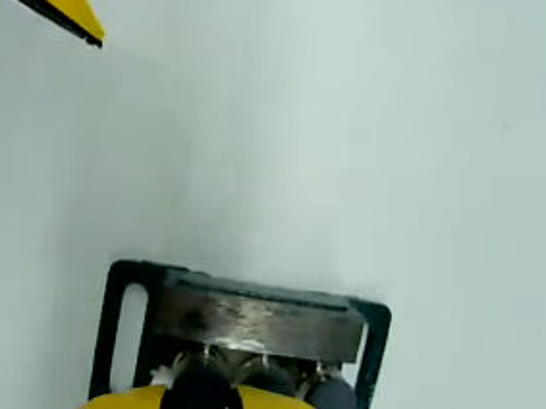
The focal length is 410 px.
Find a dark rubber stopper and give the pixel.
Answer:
(199, 386)

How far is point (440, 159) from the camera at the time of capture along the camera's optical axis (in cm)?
21.1

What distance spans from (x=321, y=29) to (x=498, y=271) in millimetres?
168

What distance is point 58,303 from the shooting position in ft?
0.566

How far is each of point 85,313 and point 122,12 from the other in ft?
0.524

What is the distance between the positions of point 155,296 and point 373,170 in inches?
4.80

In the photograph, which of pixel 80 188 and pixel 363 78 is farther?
pixel 363 78

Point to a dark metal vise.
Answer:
(130, 305)

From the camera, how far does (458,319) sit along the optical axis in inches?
7.97

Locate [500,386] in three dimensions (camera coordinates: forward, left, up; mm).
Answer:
(204, -144, -108)

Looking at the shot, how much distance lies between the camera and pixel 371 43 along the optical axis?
8.37 inches

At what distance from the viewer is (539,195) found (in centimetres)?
22.0

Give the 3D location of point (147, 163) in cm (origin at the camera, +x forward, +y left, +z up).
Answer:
(18.7, 5.9, 2.0)

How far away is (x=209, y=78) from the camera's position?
196mm

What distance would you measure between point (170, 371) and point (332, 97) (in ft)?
0.492

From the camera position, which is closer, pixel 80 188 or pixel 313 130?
pixel 80 188

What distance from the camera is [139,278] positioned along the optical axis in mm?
175

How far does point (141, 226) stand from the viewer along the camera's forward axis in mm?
183

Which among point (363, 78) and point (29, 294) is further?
point (363, 78)
